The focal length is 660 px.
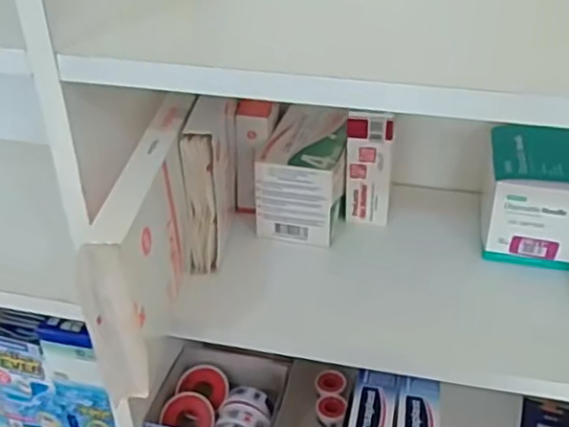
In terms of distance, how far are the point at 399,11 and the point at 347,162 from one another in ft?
0.530

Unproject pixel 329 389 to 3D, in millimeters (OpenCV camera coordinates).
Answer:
(49, 193, 728)

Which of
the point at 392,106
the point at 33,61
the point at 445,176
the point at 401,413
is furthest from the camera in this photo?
the point at 445,176

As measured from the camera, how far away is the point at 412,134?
0.699 metres

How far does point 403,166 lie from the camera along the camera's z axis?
71.1cm

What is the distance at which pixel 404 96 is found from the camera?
1.729 feet

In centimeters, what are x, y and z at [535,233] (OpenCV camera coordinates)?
(21.8, 1.7, 57.0)

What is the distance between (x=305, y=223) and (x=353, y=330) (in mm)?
127

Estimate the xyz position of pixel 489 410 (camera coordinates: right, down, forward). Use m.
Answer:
(0.211, 0.202, 0.677)

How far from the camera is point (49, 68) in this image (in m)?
0.436

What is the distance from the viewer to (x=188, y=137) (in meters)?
0.530

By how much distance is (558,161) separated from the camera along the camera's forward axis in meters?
0.565

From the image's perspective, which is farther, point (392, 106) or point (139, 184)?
point (392, 106)

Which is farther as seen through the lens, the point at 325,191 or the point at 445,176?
the point at 445,176

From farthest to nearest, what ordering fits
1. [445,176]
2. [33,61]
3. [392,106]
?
[445,176]
[392,106]
[33,61]

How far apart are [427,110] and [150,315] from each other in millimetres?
266

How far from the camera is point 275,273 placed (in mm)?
637

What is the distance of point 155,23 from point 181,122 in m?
0.119

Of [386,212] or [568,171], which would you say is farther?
[386,212]

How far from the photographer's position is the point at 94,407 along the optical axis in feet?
2.115

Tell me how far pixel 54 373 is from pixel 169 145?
0.274m

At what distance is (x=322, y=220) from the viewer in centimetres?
59.7

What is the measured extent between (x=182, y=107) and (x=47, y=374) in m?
0.285
